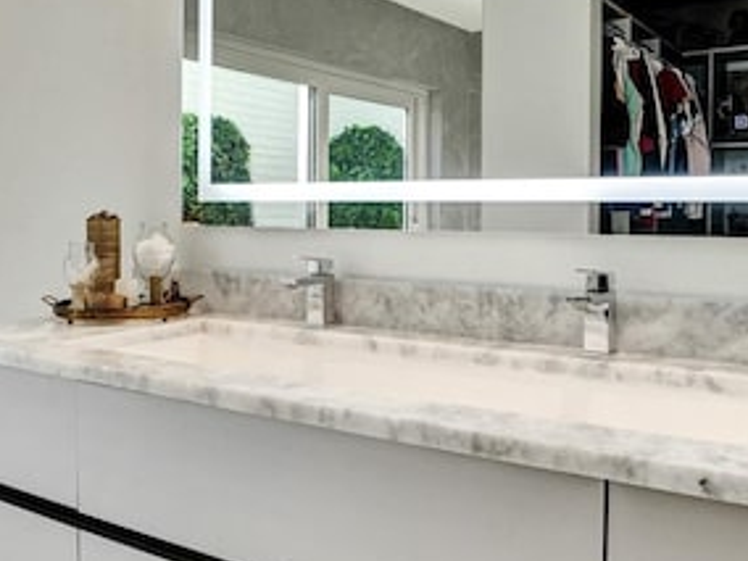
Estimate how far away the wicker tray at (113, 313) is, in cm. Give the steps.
Opposite edges: (43, 301), (202, 299)
Physical size ≈ 34.9 cm
Apparent size = √((202 − 43)² + (301 − 299)²) = 159 px
Focal length ≈ 860 px
Depth = focal length × physical size / apparent size = 860 × 34.9 / 159 = 188.8 cm
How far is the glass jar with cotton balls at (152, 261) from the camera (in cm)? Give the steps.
Opposite edges: (154, 228), (154, 304)
Physical size ≈ 17.4 cm
Apparent size = 304 − 228 = 76 px
Depth = focal length × physical size / apparent size = 860 × 17.4 / 76 = 196.9 cm
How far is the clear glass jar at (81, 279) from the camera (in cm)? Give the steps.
Opposite edges: (83, 242), (87, 308)
Physical size ≈ 14.5 cm
Apparent size = √((87 − 83)² + (308 − 242)²) = 66 px
Depth = focal length × physical size / apparent size = 860 × 14.5 / 66 = 188.9 cm
